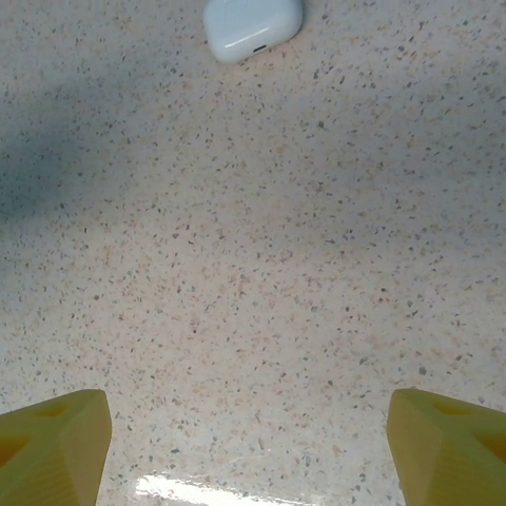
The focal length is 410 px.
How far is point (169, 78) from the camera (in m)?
0.278
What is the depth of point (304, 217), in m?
0.235
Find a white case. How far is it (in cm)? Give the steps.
Location: (244, 28)
Opposite edges: (206, 31), (296, 31)
Size in the image = 296 − 206 = 90 px
Physical size ≈ 5.5 cm
Depth = focal length × physical size ÷ size in the image = 410 × 5.5 ÷ 90 = 25.1 cm
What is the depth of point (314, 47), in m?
0.244
